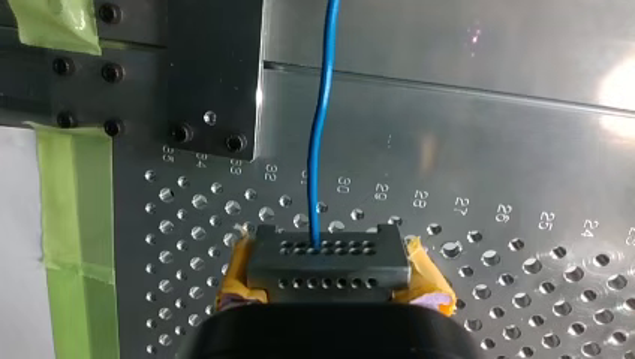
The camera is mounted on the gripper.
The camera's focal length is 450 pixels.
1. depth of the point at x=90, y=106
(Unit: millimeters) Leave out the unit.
252
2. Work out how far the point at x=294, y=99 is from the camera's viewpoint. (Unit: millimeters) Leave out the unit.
227
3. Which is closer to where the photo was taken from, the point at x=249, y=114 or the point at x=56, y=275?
point at x=249, y=114
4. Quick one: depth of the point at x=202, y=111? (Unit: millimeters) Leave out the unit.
234
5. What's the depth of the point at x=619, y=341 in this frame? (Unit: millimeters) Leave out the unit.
230
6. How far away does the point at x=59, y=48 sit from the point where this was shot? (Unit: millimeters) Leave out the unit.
245
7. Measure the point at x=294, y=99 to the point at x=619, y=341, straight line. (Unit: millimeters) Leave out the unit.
206
